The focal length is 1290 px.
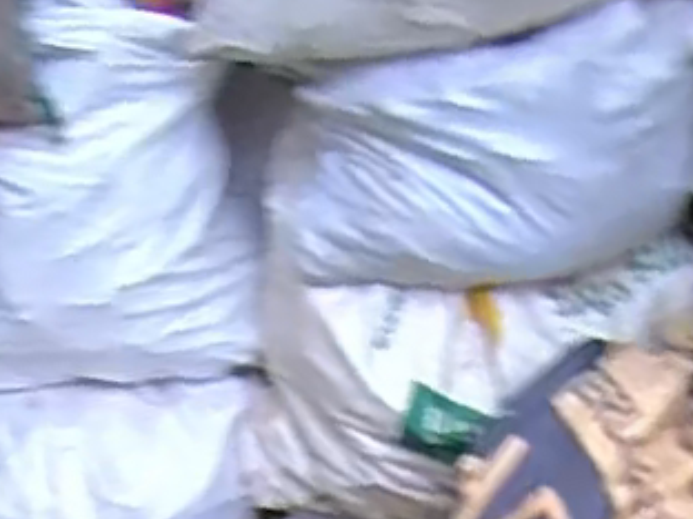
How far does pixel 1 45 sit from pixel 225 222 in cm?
25.6

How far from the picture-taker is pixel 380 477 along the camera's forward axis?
1.057 meters

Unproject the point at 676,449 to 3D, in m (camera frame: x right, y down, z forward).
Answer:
(0.229, 0.132, 0.881)

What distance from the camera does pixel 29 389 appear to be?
1126mm

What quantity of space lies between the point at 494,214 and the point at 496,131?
65 mm

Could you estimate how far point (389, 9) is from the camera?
0.904 metres

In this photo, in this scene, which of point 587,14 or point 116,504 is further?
point 116,504

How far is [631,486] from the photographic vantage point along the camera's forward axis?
0.858m

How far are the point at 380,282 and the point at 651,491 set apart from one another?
0.275 metres

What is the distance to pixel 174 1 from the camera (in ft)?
3.414

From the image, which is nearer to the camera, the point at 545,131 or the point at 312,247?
the point at 545,131

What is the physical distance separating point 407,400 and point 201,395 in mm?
219

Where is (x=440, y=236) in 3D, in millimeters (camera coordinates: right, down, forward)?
(71, -17, 964)

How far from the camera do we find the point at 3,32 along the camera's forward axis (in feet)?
3.056

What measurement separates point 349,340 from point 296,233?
95mm

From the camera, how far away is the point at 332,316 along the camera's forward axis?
40.32 inches

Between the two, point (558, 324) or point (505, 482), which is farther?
point (558, 324)

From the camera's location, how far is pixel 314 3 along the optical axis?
92.7cm

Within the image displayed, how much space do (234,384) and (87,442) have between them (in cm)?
14.2

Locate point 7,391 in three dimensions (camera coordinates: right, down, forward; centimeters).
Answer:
(-29.3, 11.5, 113.7)

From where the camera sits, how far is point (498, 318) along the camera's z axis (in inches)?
40.48
